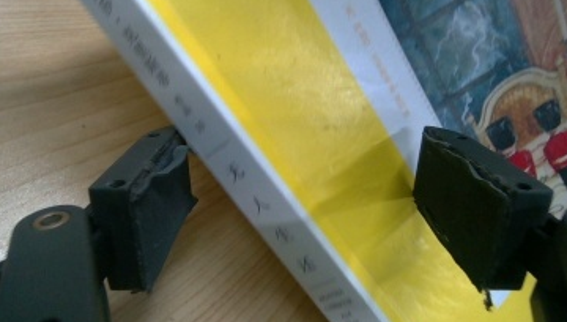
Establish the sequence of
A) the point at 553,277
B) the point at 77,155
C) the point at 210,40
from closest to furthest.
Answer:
the point at 553,277 → the point at 210,40 → the point at 77,155

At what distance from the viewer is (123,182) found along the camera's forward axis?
0.215ft

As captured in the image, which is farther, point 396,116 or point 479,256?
point 396,116

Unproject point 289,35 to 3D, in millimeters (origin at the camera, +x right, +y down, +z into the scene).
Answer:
(2, -35, 95)

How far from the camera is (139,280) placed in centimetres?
6.9

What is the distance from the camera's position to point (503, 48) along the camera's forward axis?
0.12m

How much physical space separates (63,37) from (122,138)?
2.02 inches

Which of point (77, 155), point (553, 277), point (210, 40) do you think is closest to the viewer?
point (553, 277)

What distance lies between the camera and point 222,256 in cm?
12.2

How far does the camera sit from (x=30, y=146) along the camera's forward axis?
108 mm

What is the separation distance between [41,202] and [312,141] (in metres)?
0.08

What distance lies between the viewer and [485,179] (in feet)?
0.24

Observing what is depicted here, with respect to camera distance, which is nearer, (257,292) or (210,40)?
(210,40)

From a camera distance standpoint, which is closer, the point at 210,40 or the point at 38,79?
the point at 210,40

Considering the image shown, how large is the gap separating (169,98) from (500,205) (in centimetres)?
7.7

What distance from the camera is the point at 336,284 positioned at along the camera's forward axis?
95 mm

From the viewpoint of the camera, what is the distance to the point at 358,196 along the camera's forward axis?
100 mm

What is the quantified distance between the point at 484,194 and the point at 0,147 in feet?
0.44

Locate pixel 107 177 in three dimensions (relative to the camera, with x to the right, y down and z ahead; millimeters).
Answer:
(-34, 3, 67)

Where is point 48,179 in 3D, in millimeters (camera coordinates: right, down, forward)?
(-74, 6, 106)

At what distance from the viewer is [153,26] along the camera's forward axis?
0.248 ft

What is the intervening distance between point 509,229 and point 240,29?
7.9 centimetres
